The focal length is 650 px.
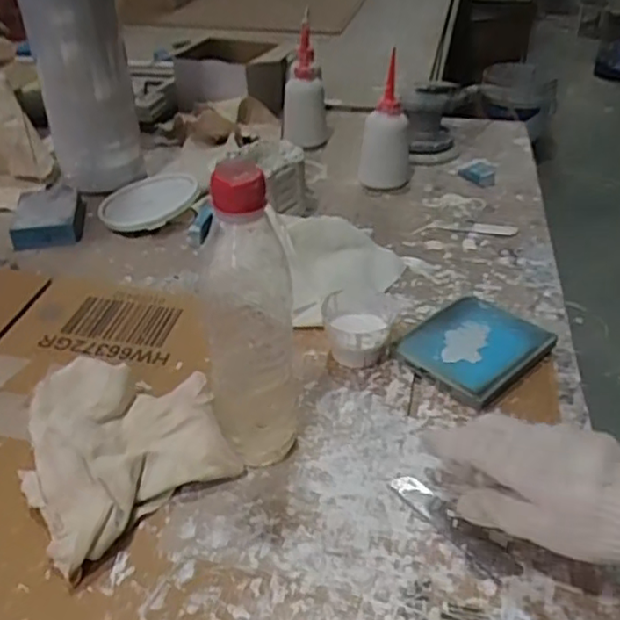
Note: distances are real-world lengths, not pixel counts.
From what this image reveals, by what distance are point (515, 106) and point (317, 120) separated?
187.7cm

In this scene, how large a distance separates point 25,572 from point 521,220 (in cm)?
64.4

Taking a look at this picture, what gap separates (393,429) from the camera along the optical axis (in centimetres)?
50.9

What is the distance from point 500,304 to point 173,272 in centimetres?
34.3

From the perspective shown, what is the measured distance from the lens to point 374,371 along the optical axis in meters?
0.562

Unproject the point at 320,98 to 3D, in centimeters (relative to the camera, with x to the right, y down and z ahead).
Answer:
(1.5, -30.9, 94.9)

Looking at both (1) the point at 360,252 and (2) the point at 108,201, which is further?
(2) the point at 108,201

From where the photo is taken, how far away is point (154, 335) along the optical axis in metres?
0.602

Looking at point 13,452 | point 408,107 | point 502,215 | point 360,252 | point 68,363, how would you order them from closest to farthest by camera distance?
point 13,452 → point 68,363 → point 360,252 → point 502,215 → point 408,107

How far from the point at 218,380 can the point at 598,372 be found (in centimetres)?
153.9

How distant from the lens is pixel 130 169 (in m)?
0.844

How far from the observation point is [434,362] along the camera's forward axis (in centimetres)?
55.6

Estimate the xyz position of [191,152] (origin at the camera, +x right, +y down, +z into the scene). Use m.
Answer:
(-0.169, -0.224, 0.923)

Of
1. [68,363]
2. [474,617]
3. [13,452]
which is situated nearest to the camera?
[474,617]

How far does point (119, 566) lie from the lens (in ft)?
1.368

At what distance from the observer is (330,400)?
53.5 cm

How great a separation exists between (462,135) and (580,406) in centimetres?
59.1

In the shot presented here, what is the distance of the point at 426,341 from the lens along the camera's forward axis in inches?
22.43

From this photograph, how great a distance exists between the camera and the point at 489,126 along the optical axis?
1044 millimetres

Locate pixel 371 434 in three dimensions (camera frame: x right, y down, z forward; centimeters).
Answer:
(4.8, 9.7, 50.5)

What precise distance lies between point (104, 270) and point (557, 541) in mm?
519

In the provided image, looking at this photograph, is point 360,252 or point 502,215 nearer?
point 360,252
